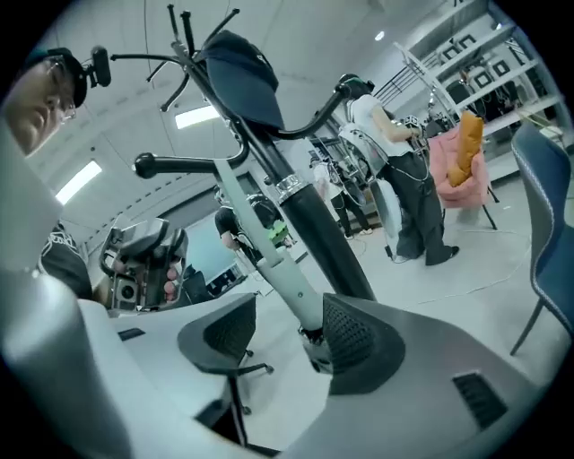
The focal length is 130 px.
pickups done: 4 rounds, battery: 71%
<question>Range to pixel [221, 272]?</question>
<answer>2.67 metres from the camera.</answer>
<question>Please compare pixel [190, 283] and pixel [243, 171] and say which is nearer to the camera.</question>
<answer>Pixel [190, 283] is nearer.</answer>
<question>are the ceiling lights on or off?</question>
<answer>the ceiling lights are on.</answer>
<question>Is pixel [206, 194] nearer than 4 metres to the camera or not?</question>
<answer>Yep.</answer>
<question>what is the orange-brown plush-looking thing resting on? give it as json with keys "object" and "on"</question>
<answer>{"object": "orange-brown plush-looking thing", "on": "pink chair"}</answer>
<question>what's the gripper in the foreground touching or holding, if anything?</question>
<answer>a pale grey bar or handle</answer>
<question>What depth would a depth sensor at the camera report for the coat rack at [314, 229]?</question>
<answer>That's 0.15 metres.</answer>
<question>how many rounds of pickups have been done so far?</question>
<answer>4 rounds of pickups have been done.</answer>
